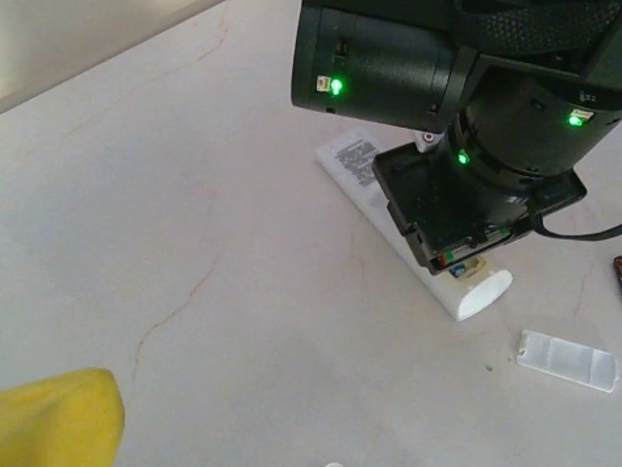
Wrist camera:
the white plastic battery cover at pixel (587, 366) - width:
0.025 m.
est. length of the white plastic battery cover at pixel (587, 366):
0.061 m.
